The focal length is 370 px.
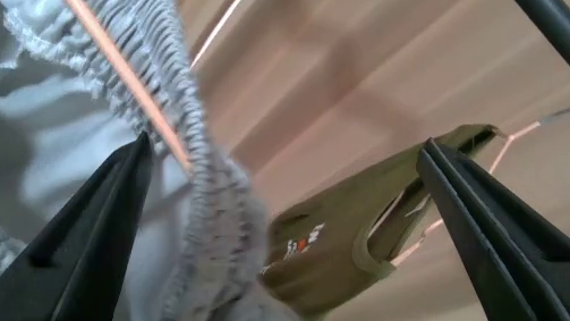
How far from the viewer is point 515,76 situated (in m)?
0.523

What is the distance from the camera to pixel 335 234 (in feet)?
1.519

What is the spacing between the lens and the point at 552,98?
20.30 inches

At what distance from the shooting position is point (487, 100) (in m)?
0.553

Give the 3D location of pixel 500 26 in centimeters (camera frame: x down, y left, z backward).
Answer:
(-17.5, -28.1, -50.0)

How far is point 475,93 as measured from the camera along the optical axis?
1.829ft

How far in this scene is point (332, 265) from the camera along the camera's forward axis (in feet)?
1.507

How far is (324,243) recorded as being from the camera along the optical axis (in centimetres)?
47.3

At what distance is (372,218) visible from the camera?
432 mm

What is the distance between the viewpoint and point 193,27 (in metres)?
0.757

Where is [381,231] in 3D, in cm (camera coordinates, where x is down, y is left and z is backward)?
(8.1, -10.9, -42.6)

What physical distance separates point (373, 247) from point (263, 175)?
497 mm

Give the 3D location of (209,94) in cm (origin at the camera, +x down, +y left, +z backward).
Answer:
(-15.1, 17.5, -83.9)
